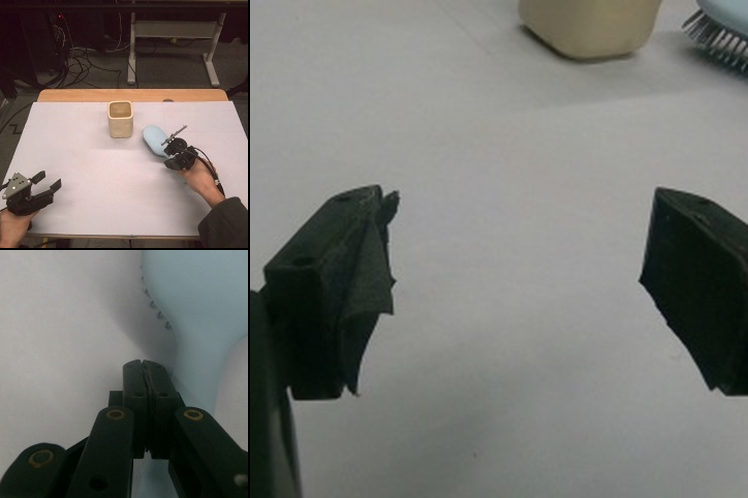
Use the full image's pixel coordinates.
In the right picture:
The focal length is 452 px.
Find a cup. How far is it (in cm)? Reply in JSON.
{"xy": [589, 24], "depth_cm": 28.9}
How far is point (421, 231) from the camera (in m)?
0.179
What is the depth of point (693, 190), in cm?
22.7
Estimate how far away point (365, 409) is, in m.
0.127
